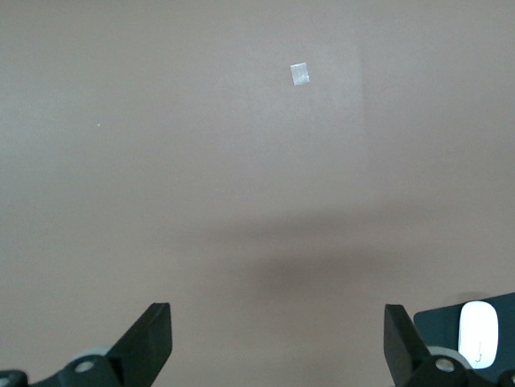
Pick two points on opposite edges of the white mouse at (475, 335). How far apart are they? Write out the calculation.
True span ~ 5.8 cm
Edge pixels: (459, 335), (497, 335)
Apparent span = 497 - 459 = 38 px
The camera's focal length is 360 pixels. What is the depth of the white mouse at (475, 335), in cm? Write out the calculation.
Depth = focal length * true span / apparent span = 360 * 5.8 / 38 = 54.9 cm
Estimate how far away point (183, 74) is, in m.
0.554
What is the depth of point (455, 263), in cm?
57.0
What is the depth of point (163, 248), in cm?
58.5
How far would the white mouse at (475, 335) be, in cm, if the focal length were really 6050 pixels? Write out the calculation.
Depth = focal length * true span / apparent span = 6050 * 5.8 / 38 = 923.4 cm
